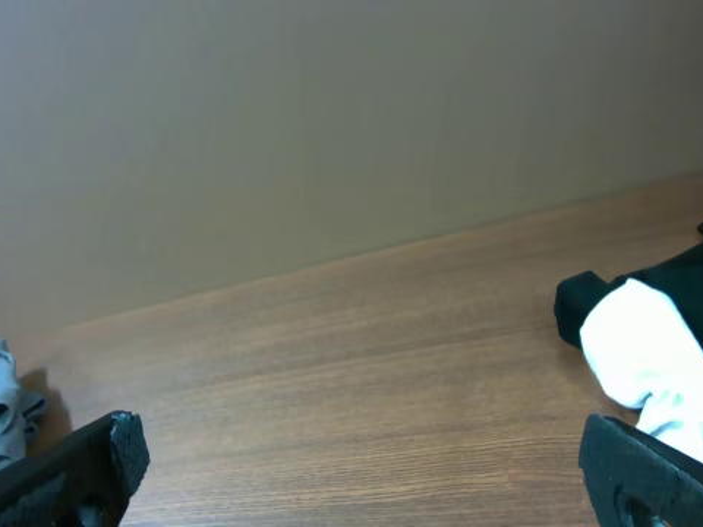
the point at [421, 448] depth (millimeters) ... 326
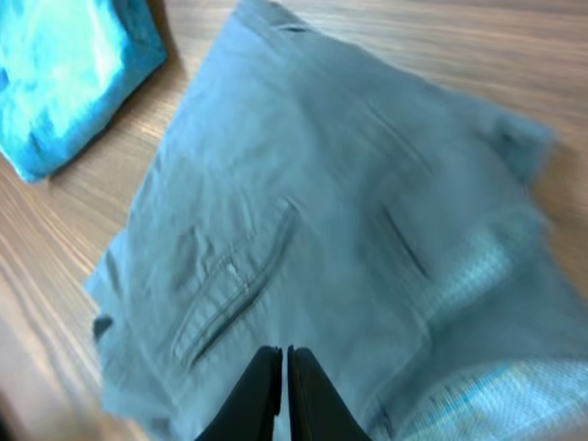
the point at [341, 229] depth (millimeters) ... 215
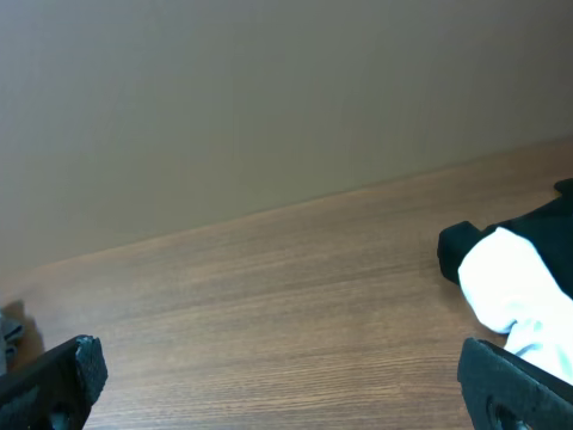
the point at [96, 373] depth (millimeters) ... 94
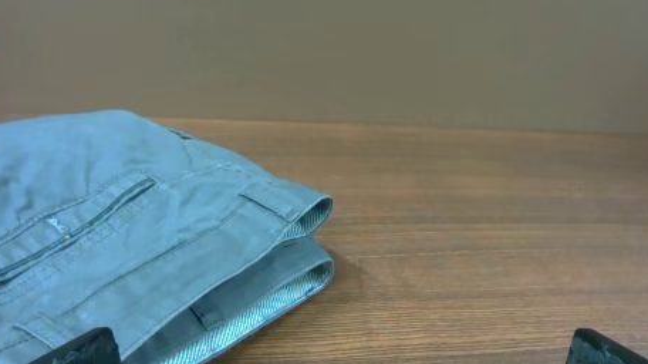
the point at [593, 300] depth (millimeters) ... 364
